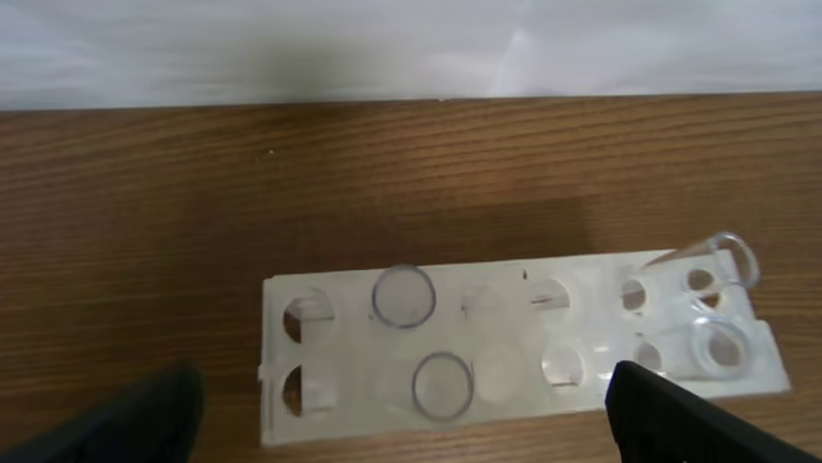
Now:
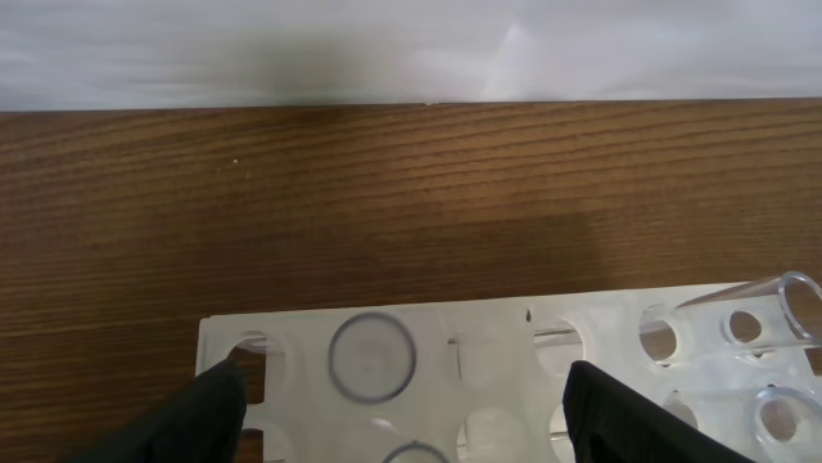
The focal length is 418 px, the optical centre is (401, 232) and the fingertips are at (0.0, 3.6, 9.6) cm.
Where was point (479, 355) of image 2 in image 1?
[486, 306]
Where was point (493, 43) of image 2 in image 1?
[499, 45]
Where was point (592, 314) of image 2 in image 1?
[577, 274]
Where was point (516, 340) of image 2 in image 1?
[516, 294]
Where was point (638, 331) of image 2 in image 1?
[615, 288]
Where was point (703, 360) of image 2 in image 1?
[663, 307]
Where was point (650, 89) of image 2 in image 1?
[643, 85]
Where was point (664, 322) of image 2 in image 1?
[637, 281]
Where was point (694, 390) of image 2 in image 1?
[655, 331]
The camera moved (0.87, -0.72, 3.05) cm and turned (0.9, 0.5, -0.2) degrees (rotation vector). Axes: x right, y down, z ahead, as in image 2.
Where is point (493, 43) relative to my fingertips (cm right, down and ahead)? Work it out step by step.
Same point in image 1: (499, 45)
Lens distortion: small
Without the rotation = (499, 45) rotated by (-0.9, -0.5, 0.2) degrees = (495, 54)
Disparity in y = 54 - 43 = 11 px
Pixels from centre = 54 - 232 = -178 px
Depth = (focal length * move down - pixels from centre * move ahead) / disparity = (418 * (-0.72) - (-178) * 3.05) / 11 = (-300.96 - (-542.9)) / 11 = 241.94 / 11 = 22.0 cm
Right of the camera = (x - centre x) * depth / focal length = (493 - 401) * 22.0 / 418 = 4.8 cm
Down from the camera = (y - centre y) * depth / focal length = (43 - 232) * 22.0 / 418 = -9.9 cm
From the fingertips = (right, down, depth) - fingertips = (4.8, -9.9, 22.0) - (0.0, 3.6, 9.6) = (4.8, -13.5, 12.4) cm
Would closing now pinch that exact spot? no
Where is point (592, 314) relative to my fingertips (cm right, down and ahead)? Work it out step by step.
Same point in image 1: (577, 274)
Lens distortion: small
Without the rotation = (577, 274) rotated by (-0.9, -0.5, 0.2) degrees = (573, 281)
Disparity in y = 281 - 314 = -33 px
Pixels from centre = 281 - 232 = 49 px
Depth = (focal length * move down - pixels from centre * move ahead) / disparity = (418 * (-0.72) - 49 * 3.05) / (-33) = (-300.96 - 149.45) / (-33) = -450.41 / (-33) = 13.6 cm
Right of the camera = (x - centre x) * depth / focal length = (592 - 401) * 13.6 / 418 = 6.2 cm
Down from the camera = (y - centre y) * depth / focal length = (314 - 232) * 13.6 / 418 = 2.7 cm
From the fingertips = (right, down, depth) - fingertips = (6.2, 2.7, 13.6) - (0.0, 3.6, 9.6) = (6.2, -0.9, 4.0) cm
Would closing now pinch that exact spot? no
